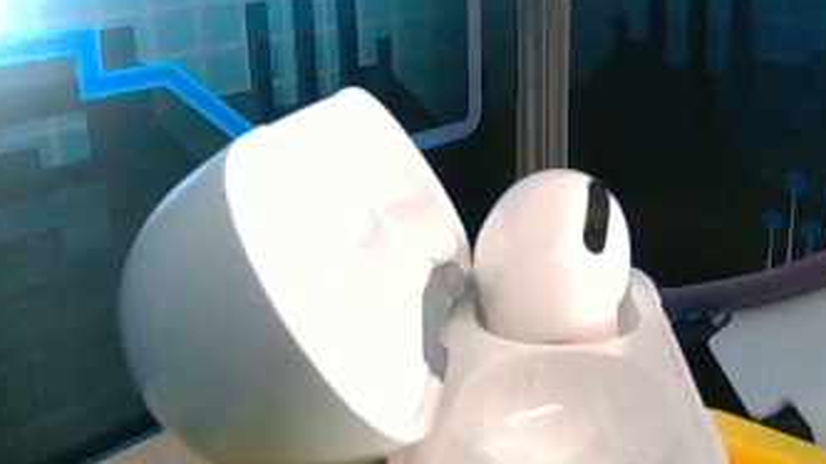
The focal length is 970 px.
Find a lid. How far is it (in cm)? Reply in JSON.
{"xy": [281, 294], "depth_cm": 5.4}
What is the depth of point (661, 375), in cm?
6.8
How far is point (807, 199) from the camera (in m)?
0.833
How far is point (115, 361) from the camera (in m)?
0.690
